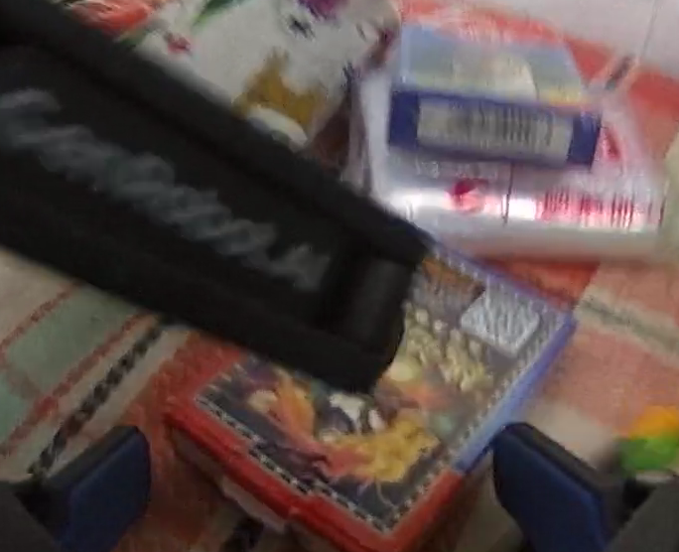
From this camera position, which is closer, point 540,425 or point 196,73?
point 540,425

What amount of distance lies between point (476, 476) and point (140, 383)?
8.0 centimetres

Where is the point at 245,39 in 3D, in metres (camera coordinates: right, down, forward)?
(-0.029, -0.073, 0.220)

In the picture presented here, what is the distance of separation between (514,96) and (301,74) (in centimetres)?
6.6

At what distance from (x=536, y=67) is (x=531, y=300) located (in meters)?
0.075

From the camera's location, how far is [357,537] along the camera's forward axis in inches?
5.19

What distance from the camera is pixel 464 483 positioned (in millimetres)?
146

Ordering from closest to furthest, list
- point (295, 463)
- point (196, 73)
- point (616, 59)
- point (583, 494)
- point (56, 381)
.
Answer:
point (583, 494) < point (295, 463) < point (56, 381) < point (196, 73) < point (616, 59)

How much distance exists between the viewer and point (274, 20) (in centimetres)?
22.5

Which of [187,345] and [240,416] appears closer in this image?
[240,416]

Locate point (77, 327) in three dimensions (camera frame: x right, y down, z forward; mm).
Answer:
(-67, 13, 182)

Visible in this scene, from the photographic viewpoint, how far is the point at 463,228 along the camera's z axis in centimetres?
21.0

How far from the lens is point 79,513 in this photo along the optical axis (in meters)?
0.102

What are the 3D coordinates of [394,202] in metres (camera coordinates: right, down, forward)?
(0.015, -0.021, 0.207)

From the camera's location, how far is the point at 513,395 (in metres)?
0.162

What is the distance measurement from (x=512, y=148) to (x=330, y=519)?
0.111 metres

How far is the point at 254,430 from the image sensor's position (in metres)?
0.148

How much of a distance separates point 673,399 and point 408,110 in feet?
0.349

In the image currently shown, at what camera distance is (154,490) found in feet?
0.496

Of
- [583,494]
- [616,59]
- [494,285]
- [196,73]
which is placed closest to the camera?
[583,494]

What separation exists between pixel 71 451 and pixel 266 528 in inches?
1.85

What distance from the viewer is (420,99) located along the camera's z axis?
0.191 metres

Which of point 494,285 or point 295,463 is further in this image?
point 494,285
